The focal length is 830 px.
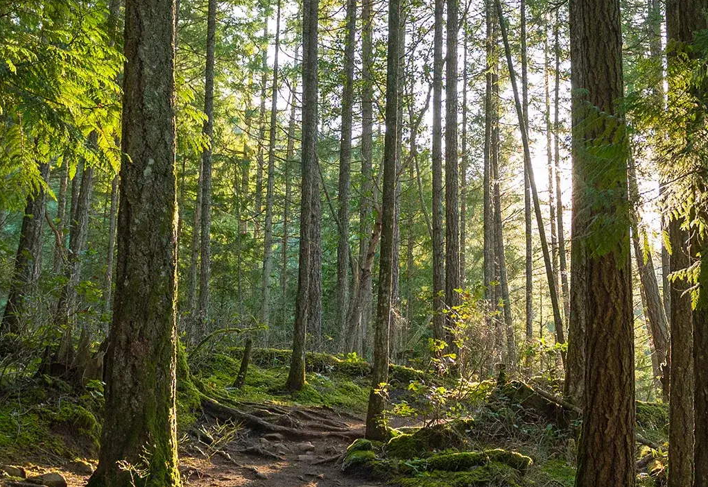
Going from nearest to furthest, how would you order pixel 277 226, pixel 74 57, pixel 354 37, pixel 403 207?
pixel 74 57 → pixel 354 37 → pixel 403 207 → pixel 277 226

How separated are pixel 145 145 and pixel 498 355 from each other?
42.0ft

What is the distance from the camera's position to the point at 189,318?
66.2 ft

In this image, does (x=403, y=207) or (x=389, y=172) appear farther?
(x=403, y=207)

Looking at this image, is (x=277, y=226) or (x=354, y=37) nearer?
(x=354, y=37)

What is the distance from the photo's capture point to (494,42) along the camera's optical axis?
77.5ft

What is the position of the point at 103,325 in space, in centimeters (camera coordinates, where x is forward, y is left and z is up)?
(1198, 335, -112)

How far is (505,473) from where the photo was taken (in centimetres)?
1062

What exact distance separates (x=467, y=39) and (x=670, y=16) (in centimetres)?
1571

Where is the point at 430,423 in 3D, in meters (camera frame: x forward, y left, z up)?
(12.84, -1.24, -2.79)

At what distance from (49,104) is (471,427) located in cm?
813

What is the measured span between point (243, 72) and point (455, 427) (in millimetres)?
20970

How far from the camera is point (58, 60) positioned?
25.0 ft

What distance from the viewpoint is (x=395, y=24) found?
12.4 meters

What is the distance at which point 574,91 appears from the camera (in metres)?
7.98

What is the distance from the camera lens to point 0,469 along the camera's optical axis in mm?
8562

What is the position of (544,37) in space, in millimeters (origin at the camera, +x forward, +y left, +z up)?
(24375, -5758, 6158)

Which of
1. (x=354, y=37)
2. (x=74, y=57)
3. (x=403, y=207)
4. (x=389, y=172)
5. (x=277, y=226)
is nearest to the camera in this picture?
(x=74, y=57)

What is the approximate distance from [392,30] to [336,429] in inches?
253

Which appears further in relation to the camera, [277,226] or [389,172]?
[277,226]

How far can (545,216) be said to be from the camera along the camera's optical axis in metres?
30.3

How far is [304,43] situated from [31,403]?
8.61 metres

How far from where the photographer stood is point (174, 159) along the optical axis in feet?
22.4
